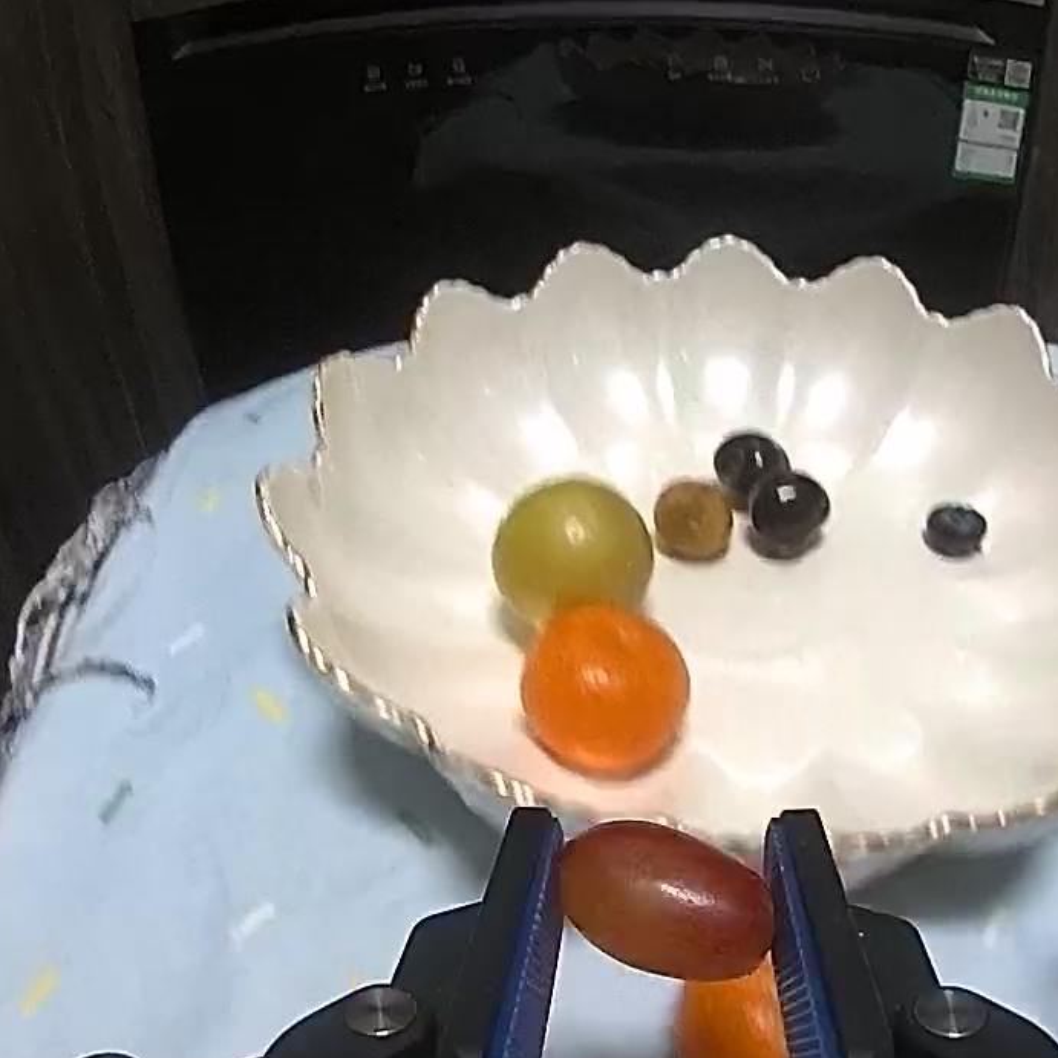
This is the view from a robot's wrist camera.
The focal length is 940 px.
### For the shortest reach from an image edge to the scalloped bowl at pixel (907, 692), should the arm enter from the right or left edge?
right

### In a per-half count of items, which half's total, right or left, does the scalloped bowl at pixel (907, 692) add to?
right

